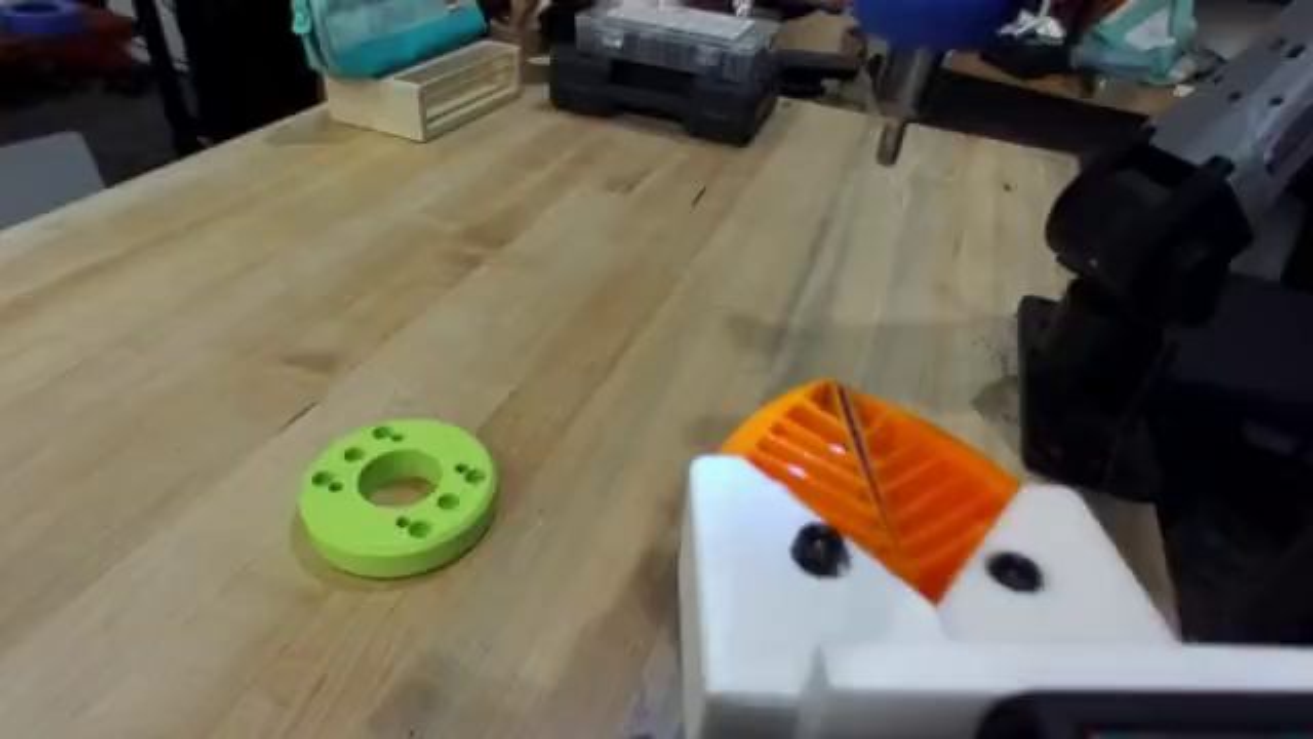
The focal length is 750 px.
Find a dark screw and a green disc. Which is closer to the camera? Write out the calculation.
Dark screw: pixel (1014, 567), depth ≈ 11.3 cm
Green disc: pixel (380, 540), depth ≈ 32.4 cm
Depths: 11.3 < 32.4
Closer to the camera: dark screw
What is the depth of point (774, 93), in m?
0.860
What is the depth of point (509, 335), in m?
0.487
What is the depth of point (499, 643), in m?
0.313
